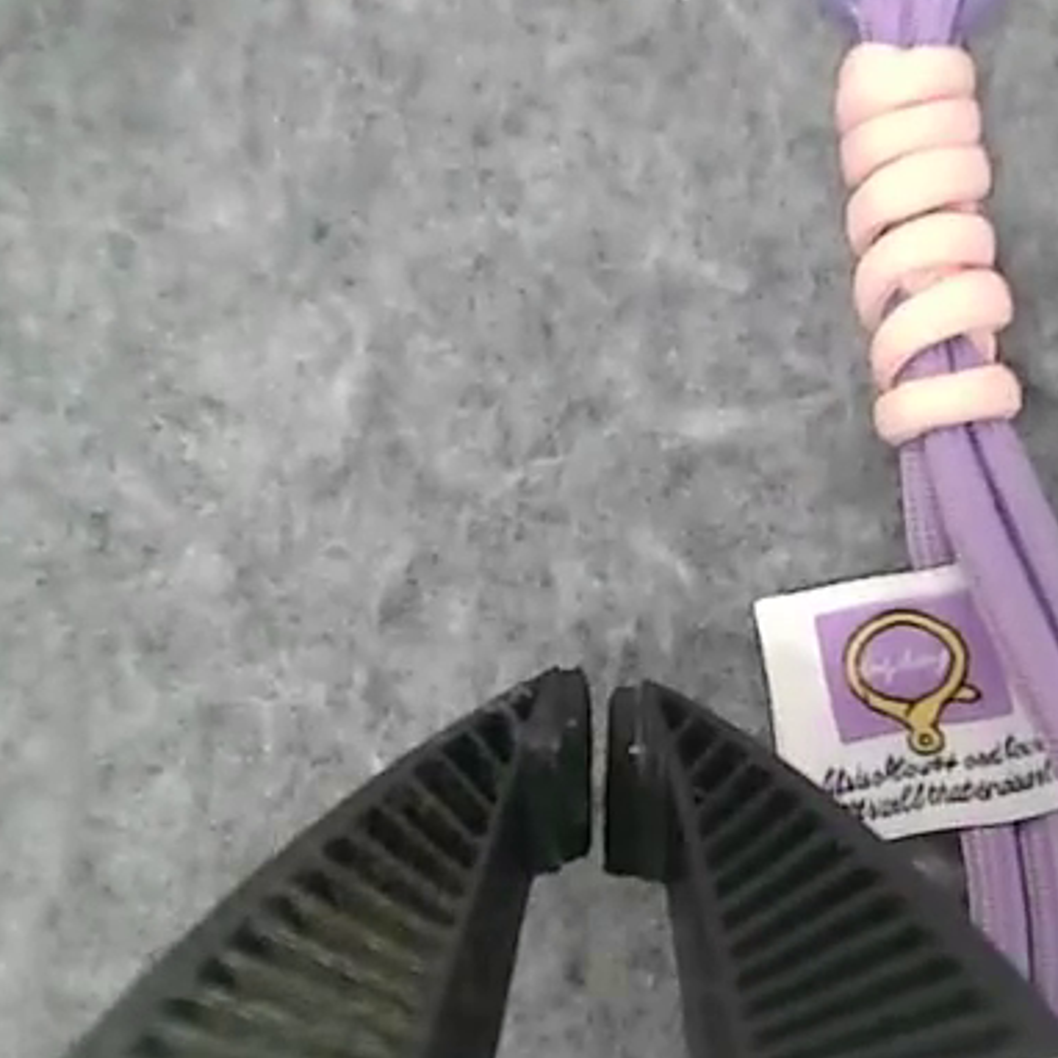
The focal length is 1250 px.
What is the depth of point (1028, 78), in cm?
15.1
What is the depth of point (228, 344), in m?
0.13
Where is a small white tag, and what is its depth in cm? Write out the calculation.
Position in the image: (898, 710)
Edge pixels: (881, 578), (932, 830)
Size in the image = √((932 − 881)² + (830 − 578)²) = 257 px
Real size ≈ 2.8 cm
Distance from the camera = focal length × real size ÷ size in the image = 1250 × 2.8 ÷ 257 = 13.6 cm
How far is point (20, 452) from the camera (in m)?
0.13
